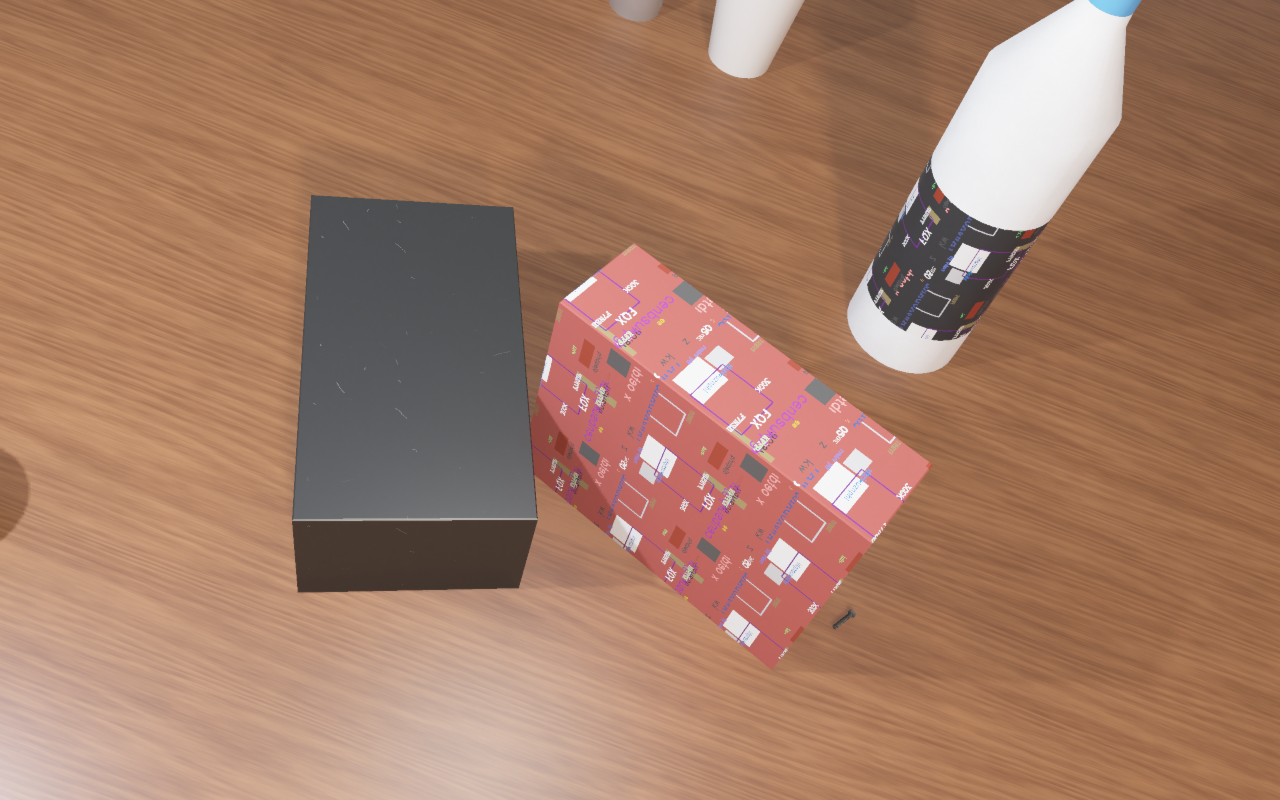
<question>Verify: pixel [77, 594] has smaller depth from the camera than pixel [1155, 116]. Yes or no?</question>
<answer>Yes</answer>
<question>Which is the more faraway one, pixel [703, 498] or pixel [760, 142]?</question>
<answer>Pixel [760, 142]</answer>
<question>Range to the box at [412, 401]?</question>
<answer>Approx. 631 millimeters</answer>
<question>What's the camera depth reading for pixel [476, 253]?</question>
<answer>Approx. 703 millimeters</answer>
<question>Camera-to-pixel [958, 283] range?</question>
<answer>Approx. 759 millimeters</answer>
<question>Where along the depth axis is pixel [542, 349], counting from the camera?</question>
<answer>Approx. 780 millimeters</answer>
